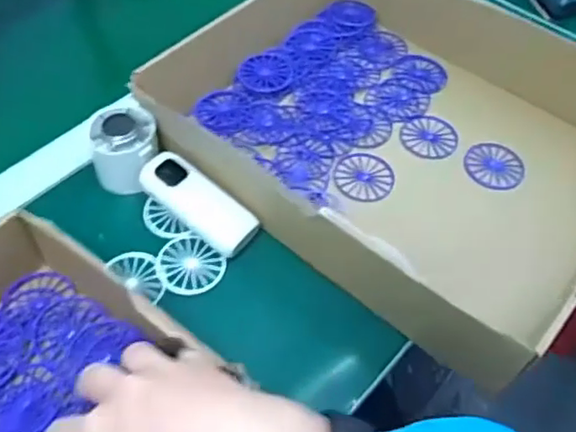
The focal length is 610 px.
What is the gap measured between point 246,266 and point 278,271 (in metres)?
0.025

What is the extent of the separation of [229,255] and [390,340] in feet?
0.440

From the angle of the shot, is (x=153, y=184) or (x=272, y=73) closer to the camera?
(x=153, y=184)

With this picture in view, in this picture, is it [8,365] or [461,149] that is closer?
[8,365]

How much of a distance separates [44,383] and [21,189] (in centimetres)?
18.2

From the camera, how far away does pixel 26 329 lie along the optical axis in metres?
0.417

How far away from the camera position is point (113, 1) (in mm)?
725

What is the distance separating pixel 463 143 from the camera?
0.550 metres

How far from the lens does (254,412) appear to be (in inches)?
10.73

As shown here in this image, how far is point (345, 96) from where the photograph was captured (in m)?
0.563

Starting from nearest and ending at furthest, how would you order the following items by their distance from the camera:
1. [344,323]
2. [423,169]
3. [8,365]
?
1. [8,365]
2. [344,323]
3. [423,169]

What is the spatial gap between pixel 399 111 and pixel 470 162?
0.081m

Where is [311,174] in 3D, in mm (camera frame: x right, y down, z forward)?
(20, -35, 515)

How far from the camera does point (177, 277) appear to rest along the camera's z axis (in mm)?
453

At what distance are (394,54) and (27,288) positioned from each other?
40.4 cm

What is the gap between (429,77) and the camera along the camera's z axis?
59.7 centimetres

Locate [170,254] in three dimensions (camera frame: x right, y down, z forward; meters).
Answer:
(-0.091, 0.029, 0.464)

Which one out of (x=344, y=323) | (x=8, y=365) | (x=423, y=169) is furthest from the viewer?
(x=423, y=169)

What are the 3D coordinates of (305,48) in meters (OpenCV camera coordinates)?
(0.017, -0.165, 0.588)

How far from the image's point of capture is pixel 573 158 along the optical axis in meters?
0.519

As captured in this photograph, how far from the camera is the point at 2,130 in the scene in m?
0.702

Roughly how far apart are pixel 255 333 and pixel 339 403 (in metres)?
0.080

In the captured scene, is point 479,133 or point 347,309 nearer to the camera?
point 347,309
